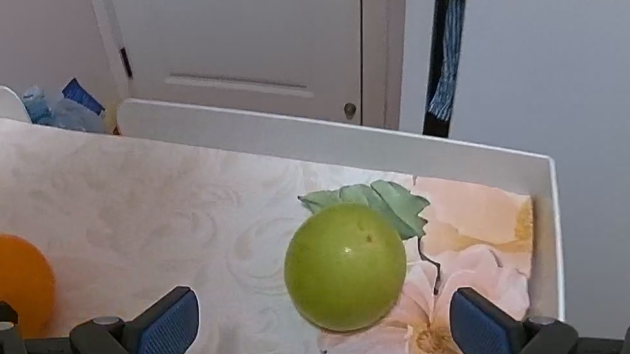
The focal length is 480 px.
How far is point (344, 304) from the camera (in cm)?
19.0
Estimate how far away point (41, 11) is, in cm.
109.8
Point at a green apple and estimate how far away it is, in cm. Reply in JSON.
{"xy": [345, 257], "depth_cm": 18.7}
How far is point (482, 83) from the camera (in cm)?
30.0
